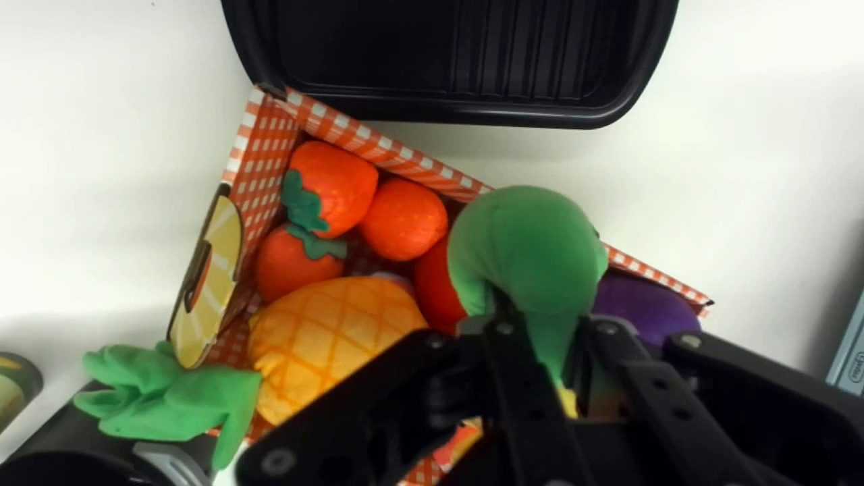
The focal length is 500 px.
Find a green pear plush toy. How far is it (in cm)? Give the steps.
Location: (526, 250)
Opposite edges: (448, 243), (593, 302)
Size in the image = √((593 - 448)² + (302 - 243)²) = 157 px
Physical size ≈ 5.0 cm
Depth = focal length · physical size / size in the image = 500 · 5.0 / 157 = 15.9 cm
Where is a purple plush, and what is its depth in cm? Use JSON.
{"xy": [634, 299], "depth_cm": 25.0}
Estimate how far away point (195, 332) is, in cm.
20.8
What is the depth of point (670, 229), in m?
0.375
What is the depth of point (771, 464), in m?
0.102
